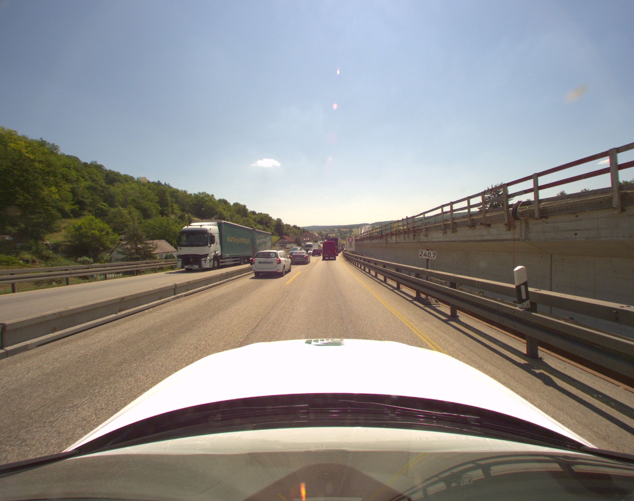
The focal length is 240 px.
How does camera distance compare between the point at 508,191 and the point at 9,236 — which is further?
the point at 9,236

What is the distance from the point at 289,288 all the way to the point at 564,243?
9.53 m

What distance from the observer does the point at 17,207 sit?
146ft

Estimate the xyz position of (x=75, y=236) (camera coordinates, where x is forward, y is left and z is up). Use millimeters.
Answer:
(51614, 53558, 2702)

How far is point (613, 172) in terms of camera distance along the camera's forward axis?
611 centimetres

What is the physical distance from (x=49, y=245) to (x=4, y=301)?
60.4 meters

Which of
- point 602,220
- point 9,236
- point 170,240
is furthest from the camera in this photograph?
point 170,240

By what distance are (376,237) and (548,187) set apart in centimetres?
2694

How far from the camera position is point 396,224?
2454cm

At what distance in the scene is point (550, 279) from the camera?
362 inches

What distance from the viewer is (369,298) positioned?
739 cm

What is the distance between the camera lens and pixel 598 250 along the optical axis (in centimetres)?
728

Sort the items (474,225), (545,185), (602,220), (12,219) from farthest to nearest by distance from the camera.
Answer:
(12,219), (474,225), (545,185), (602,220)

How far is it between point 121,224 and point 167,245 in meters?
18.8

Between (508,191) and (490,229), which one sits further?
(490,229)

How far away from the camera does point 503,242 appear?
10.2 metres

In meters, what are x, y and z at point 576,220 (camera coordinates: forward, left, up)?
(7.24, -7.78, 0.88)

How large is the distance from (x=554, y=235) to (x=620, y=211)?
1848 millimetres

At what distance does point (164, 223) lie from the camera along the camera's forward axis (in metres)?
69.9

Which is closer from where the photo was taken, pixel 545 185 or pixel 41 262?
pixel 545 185

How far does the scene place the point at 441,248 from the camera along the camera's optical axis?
17.1 m

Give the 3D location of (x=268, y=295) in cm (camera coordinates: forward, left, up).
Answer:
(796, 179, -154)

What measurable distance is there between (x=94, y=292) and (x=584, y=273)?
17.8 meters
